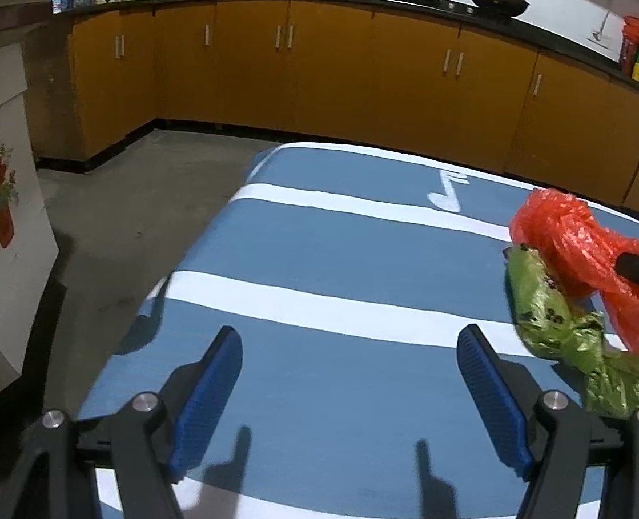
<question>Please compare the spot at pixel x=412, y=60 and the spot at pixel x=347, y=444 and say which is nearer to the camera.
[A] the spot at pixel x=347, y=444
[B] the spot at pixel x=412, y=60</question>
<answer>[A] the spot at pixel x=347, y=444</answer>
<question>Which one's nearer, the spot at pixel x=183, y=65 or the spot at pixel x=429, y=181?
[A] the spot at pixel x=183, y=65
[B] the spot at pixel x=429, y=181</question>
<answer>[B] the spot at pixel x=429, y=181</answer>
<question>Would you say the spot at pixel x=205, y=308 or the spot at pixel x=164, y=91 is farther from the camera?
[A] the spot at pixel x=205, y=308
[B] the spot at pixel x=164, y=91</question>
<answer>[B] the spot at pixel x=164, y=91</answer>
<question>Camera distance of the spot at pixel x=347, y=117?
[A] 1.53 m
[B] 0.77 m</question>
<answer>[A] 1.53 m</answer>
